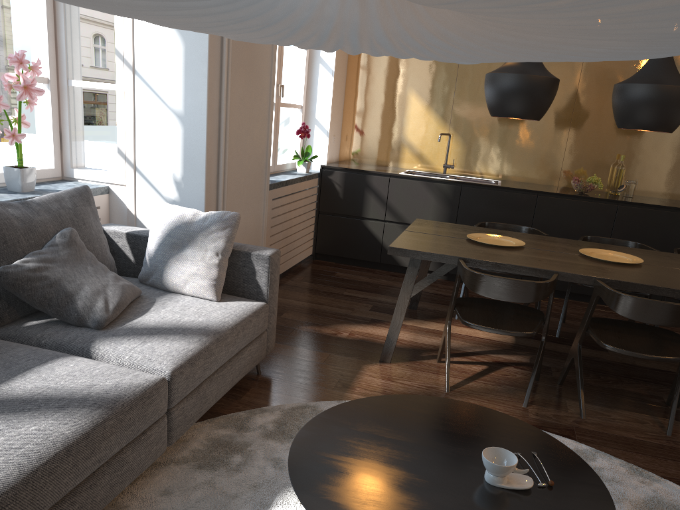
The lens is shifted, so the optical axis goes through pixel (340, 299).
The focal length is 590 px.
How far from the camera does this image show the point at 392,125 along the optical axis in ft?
18.8

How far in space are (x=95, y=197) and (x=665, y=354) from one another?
315cm

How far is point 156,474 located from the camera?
7.15 feet

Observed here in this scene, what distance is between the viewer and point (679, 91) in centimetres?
300

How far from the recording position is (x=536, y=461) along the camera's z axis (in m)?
1.64

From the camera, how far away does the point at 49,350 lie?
85.2 inches

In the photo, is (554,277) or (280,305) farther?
(280,305)

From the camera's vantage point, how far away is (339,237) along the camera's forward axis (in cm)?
544

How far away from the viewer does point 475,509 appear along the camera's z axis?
1410mm

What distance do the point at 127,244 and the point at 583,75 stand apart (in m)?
4.23

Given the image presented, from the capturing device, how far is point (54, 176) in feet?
11.4

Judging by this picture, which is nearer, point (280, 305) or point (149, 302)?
point (149, 302)

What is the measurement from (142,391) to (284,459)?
0.67m

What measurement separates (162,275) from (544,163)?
3.97 metres

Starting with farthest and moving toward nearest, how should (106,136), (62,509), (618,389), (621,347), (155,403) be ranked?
(106,136)
(618,389)
(621,347)
(155,403)
(62,509)

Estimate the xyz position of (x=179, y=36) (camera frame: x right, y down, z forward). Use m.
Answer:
(-0.86, -1.40, 3.14)

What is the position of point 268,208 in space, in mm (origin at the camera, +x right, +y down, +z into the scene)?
(-522, -665, 4293)

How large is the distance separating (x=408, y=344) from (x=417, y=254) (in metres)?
0.74

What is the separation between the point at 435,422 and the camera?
1.80 metres

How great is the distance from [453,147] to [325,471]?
4.68 metres

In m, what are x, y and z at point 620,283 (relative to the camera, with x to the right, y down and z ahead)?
(1.41, -0.08, 2.96)

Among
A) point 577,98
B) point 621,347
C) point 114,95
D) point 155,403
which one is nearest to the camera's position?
point 155,403

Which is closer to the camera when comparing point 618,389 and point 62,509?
point 62,509
